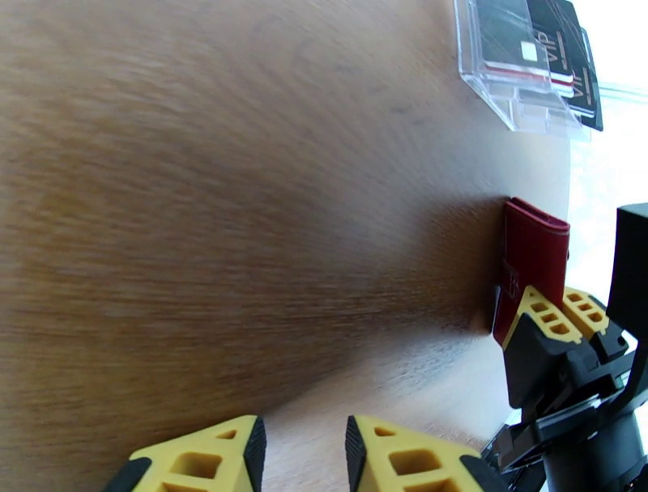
depth check: the card holder seen at (530, 259) beyond pixel (518, 184)? Answer yes or no. no
Which one is closer up, pixel (364, 327) or pixel (236, 200)? pixel (236, 200)
Verify: pixel (232, 158) has smaller depth from the camera than pixel (491, 82). Answer yes or no. yes
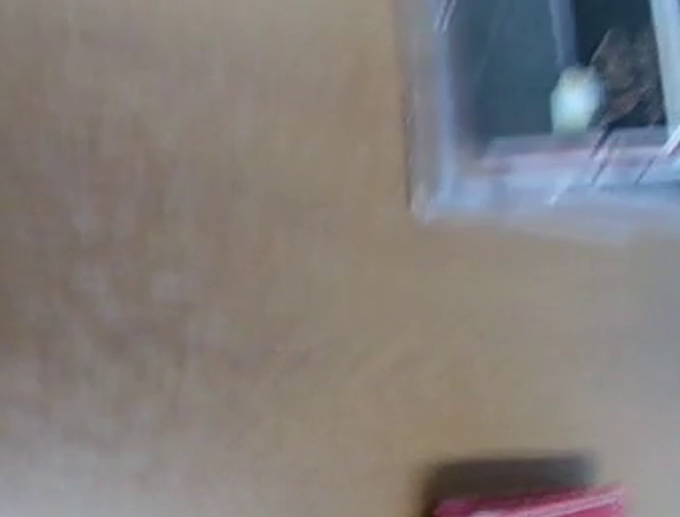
Verify: pixel (512, 258) has smaller depth from the camera than pixel (330, 447). Answer yes or no. no
